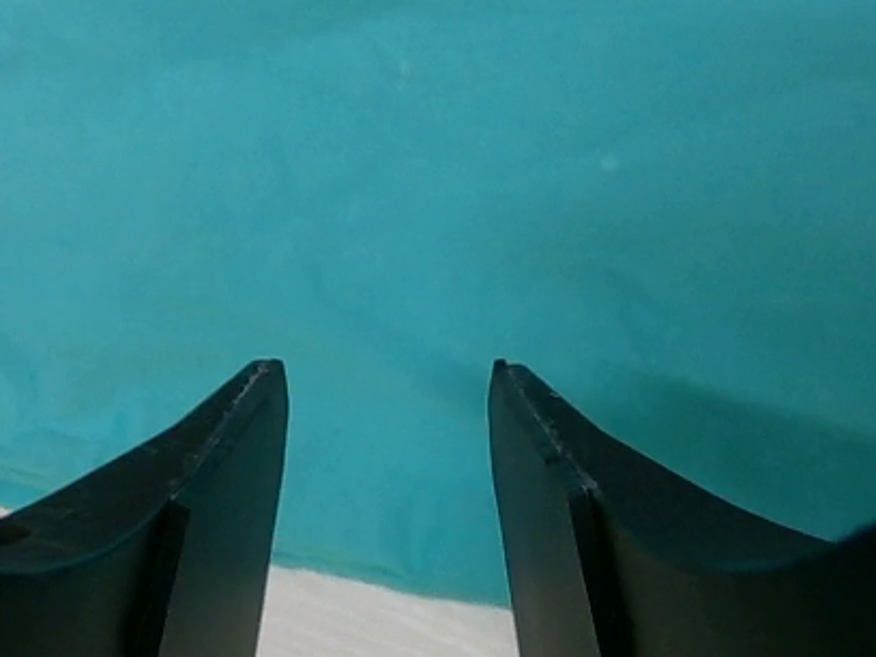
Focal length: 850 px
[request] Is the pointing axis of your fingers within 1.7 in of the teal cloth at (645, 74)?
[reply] No
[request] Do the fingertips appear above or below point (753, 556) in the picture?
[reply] Above
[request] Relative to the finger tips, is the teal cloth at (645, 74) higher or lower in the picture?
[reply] Higher
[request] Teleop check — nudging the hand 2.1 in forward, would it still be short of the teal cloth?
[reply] Yes
